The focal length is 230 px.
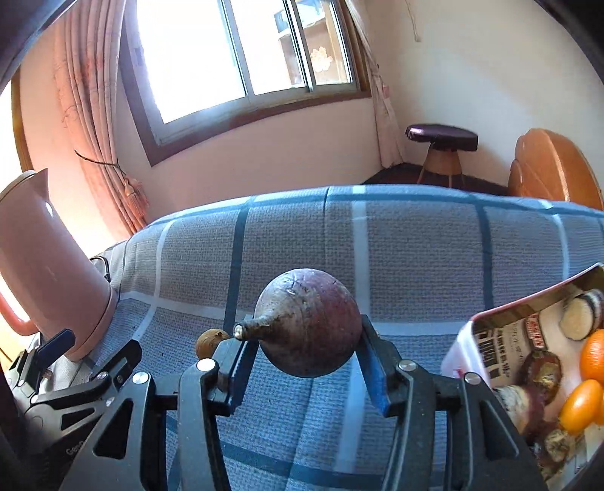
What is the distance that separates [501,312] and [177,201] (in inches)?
42.96

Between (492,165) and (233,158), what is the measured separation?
2198mm

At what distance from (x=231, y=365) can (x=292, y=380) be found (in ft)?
0.256

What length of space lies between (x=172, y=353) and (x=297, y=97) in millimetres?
1531

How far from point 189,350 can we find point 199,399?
0.450 ft

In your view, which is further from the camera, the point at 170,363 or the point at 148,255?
the point at 148,255

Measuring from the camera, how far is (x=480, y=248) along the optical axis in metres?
0.142

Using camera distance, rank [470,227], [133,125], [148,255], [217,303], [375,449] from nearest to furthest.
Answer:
1. [375,449]
2. [470,227]
3. [217,303]
4. [148,255]
5. [133,125]

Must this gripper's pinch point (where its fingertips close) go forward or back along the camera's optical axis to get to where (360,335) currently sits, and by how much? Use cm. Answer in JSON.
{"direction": "back", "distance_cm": 3.4}

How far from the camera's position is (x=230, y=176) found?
105.8cm

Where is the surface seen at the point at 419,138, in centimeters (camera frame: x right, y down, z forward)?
(84.8, -89.6, 138.6)

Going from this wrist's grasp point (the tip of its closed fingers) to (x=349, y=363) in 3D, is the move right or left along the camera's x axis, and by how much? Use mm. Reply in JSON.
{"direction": "right", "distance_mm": 28}

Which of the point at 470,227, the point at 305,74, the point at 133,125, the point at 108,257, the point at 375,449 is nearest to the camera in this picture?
the point at 375,449

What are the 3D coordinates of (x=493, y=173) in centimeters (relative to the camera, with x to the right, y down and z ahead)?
(179.4, -81.6, 153.1)

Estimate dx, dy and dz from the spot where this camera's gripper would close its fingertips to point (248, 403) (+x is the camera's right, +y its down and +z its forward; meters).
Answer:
(-0.038, 0.059, 0.001)

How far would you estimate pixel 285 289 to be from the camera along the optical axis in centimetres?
9.5

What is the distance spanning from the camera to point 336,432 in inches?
4.15

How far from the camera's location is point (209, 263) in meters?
0.202

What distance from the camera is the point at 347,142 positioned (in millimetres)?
1615

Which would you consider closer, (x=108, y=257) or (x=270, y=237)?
(x=270, y=237)

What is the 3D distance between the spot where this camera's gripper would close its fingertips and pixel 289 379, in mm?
45

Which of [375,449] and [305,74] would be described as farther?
[305,74]

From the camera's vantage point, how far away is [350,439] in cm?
10.0

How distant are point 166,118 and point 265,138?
0.545 metres

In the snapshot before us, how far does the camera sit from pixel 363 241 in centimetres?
17.0

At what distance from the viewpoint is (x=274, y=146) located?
3.868 feet

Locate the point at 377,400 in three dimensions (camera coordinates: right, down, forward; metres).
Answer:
(0.026, 0.050, 0.068)
